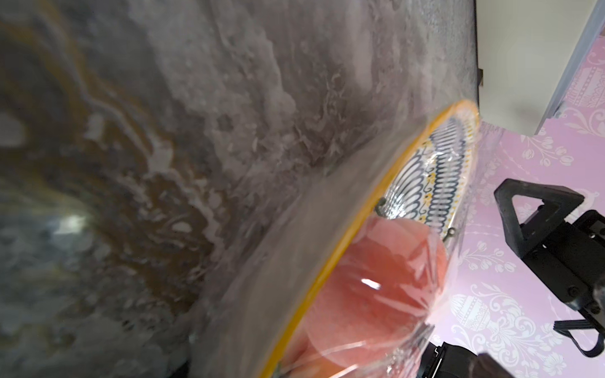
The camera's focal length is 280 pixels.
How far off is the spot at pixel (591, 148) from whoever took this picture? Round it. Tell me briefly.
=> It's roughly 55 centimetres from the lens.
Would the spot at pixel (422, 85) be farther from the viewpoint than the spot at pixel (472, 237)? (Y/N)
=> N
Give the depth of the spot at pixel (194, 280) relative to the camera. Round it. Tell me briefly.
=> It's about 8 centimetres away.
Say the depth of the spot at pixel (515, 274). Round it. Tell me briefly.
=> The spot at pixel (515, 274) sits about 62 centimetres away.
